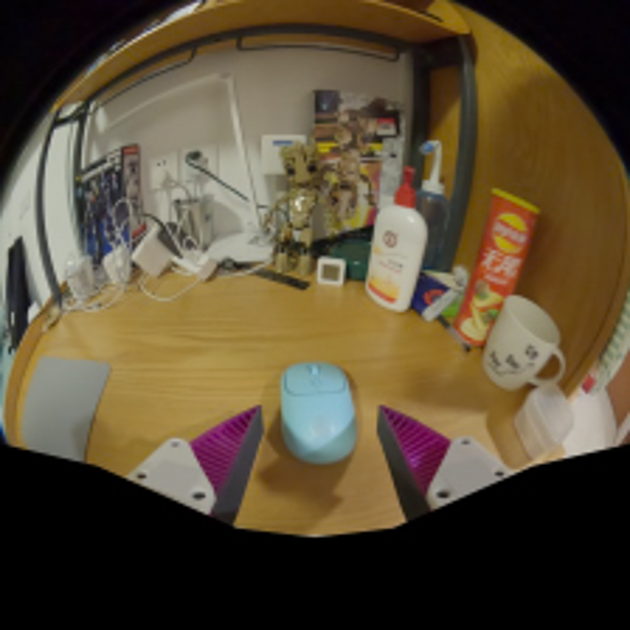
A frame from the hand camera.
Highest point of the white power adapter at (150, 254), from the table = 3.3 inches
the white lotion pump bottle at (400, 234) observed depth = 11.2 inches
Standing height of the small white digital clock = 1.7 inches
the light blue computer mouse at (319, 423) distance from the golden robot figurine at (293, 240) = 12.5 inches
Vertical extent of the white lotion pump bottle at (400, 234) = 6.6 inches
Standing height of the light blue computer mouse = 1.0 inches
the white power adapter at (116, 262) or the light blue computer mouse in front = the light blue computer mouse
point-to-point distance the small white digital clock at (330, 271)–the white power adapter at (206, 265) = 8.4 inches
